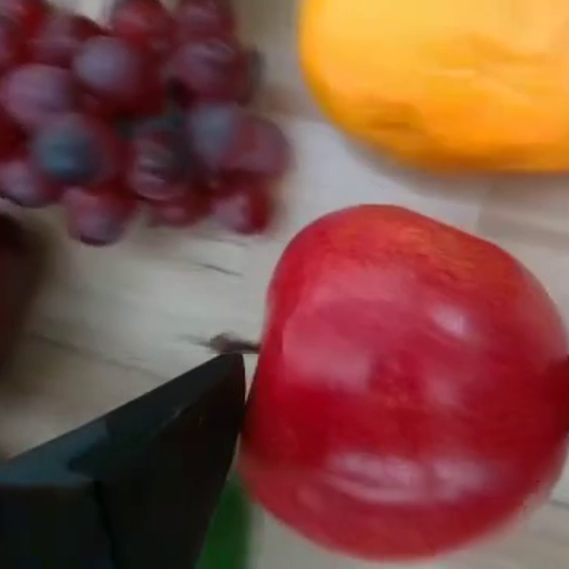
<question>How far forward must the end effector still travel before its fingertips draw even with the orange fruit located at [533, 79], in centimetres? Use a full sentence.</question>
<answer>Projected onto the approach axis, the distance from the fingertips to the orange fruit located at [533, 79] comes to 2.4 centimetres.</answer>
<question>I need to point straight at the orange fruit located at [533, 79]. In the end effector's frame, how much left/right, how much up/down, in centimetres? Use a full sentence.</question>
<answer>In gripper coordinates, pointing the fingers straight at the orange fruit located at [533, 79] calls for a shift of 2.7 centimetres to the right and 5.9 centimetres up.</answer>
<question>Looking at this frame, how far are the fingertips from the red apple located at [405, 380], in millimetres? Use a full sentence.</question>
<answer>Measured from the fingertips, the red apple located at [405, 380] is 16 millimetres away.</answer>
